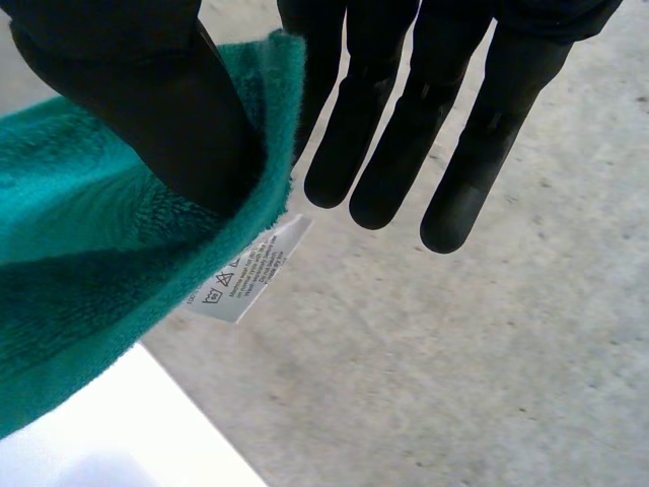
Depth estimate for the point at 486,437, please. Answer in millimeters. ~614 mm.
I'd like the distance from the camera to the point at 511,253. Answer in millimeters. ~614 mm.
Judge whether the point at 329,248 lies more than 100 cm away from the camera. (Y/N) N.
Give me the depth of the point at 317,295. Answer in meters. ~0.649 m.
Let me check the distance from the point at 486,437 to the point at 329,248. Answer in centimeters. ~38.2 cm.
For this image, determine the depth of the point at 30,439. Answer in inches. ~16.0 in.
